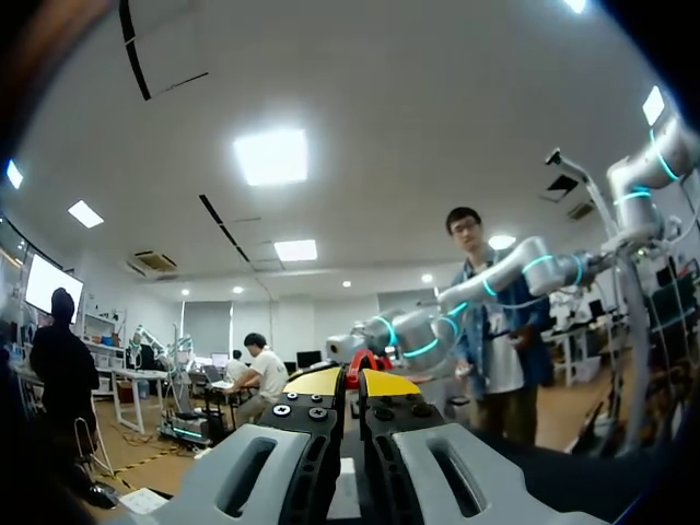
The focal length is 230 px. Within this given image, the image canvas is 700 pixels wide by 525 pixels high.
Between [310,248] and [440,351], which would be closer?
[440,351]

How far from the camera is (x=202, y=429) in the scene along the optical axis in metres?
1.606

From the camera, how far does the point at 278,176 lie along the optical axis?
1928 millimetres

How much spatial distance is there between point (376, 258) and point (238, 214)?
242.1cm

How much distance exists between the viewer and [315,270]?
4049 millimetres

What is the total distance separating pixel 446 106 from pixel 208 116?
6.024ft

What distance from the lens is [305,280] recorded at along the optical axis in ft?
14.380

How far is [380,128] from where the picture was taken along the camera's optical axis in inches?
63.56

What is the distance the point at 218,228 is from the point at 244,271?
1.435 m

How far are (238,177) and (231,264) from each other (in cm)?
207.1

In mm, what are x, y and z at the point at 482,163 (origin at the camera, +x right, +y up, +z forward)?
(1352, 1135, 1998)

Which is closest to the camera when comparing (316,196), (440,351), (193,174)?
(440,351)

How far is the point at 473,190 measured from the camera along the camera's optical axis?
2.447 m

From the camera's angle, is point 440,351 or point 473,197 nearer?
point 440,351

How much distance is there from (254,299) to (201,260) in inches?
83.01

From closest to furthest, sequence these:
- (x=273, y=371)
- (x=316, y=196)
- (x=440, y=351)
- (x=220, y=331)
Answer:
(x=440, y=351) < (x=273, y=371) < (x=316, y=196) < (x=220, y=331)

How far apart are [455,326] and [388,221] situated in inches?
95.40

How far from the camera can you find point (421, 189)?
2.411 metres

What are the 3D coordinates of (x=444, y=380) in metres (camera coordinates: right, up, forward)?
(0.761, -0.934, 1.714)

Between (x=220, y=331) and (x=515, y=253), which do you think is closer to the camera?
(x=515, y=253)

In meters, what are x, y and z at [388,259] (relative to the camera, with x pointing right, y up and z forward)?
(0.610, 0.195, 4.184)

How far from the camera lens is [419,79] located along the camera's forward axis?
1.166 meters

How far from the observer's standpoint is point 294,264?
12.695 ft
